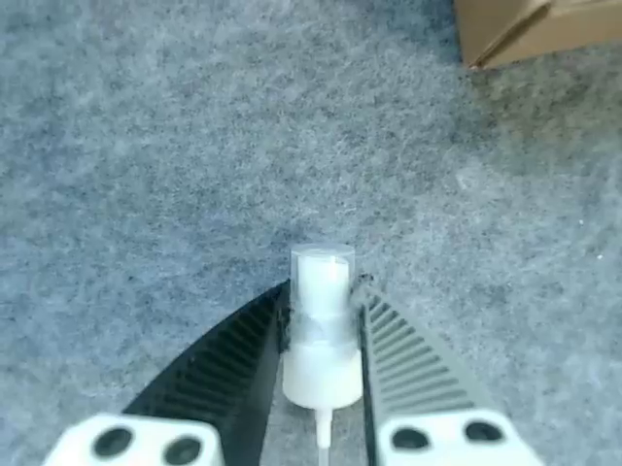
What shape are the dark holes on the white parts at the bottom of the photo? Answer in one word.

Round

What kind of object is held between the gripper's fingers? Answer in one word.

Pump

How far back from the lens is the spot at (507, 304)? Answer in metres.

0.127

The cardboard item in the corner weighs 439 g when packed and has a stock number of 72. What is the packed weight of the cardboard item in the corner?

The cardboard item weighs 439 g when packed.

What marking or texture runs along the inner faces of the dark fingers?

A row of parallel ridges

